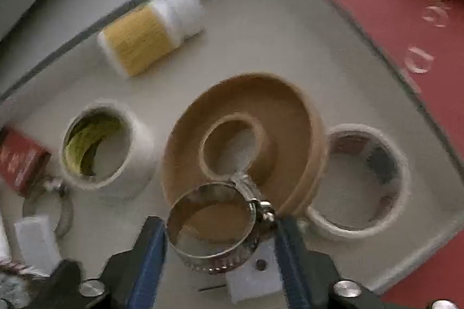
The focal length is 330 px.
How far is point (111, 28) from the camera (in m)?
0.183
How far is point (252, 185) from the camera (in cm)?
13.4
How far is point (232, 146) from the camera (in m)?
0.160
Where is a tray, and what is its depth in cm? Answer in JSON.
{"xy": [269, 19], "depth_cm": 20.6}
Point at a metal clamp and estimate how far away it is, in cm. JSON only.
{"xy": [239, 191], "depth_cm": 13.1}
